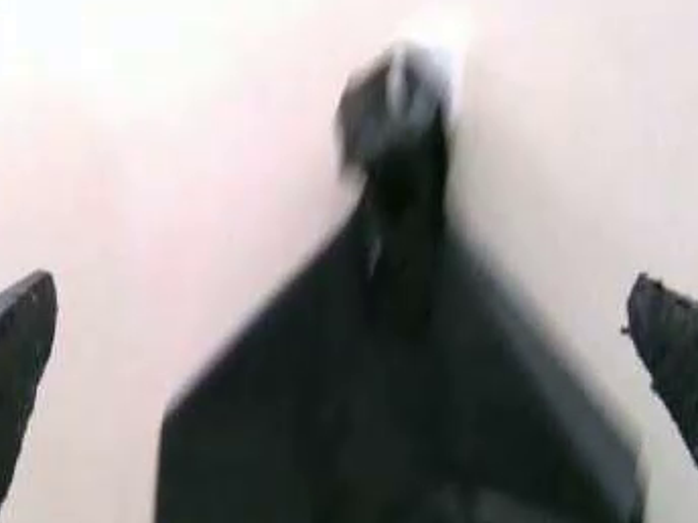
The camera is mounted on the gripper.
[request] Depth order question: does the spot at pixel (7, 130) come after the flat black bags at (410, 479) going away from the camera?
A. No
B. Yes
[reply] B.
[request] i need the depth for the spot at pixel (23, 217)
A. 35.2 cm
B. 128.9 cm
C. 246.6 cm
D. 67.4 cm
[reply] D.
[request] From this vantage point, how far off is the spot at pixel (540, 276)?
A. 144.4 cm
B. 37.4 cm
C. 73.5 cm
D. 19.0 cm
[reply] B.
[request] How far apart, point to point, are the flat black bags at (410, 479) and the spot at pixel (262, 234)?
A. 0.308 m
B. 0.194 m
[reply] B.
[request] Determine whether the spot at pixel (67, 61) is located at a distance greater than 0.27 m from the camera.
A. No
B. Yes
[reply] B.
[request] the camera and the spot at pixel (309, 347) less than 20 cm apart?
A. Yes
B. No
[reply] B.
